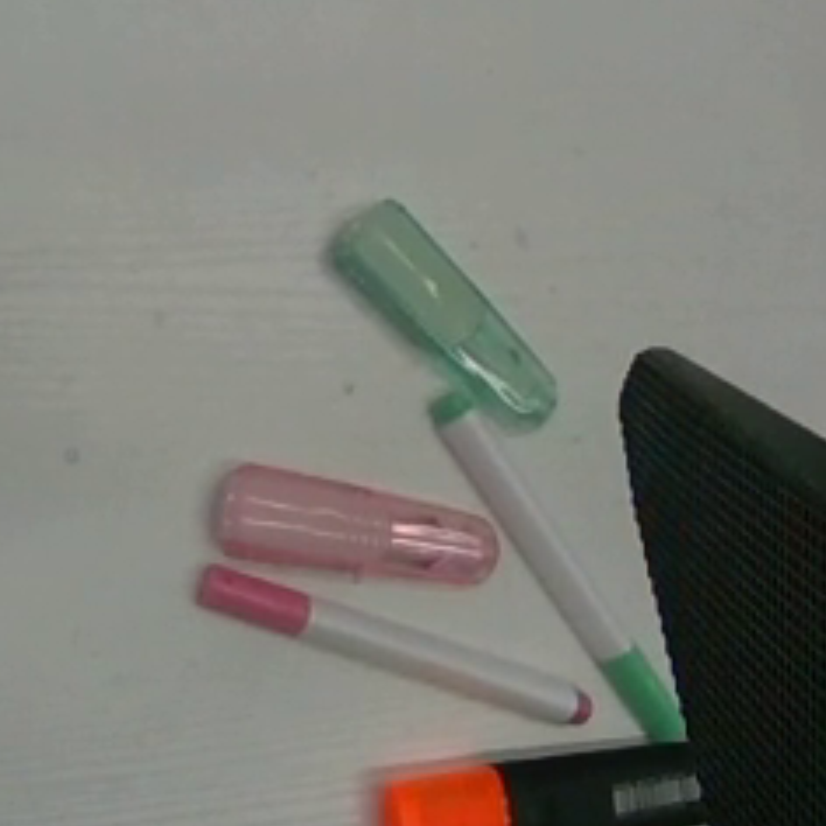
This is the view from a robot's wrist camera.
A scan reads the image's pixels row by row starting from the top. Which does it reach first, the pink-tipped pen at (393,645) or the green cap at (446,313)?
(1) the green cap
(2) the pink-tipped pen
1
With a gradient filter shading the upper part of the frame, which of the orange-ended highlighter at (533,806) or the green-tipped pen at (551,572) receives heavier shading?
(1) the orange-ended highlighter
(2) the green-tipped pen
2
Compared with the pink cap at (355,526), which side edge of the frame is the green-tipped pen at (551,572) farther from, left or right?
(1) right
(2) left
2
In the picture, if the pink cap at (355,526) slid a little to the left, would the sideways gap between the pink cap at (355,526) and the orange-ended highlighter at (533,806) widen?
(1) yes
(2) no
1
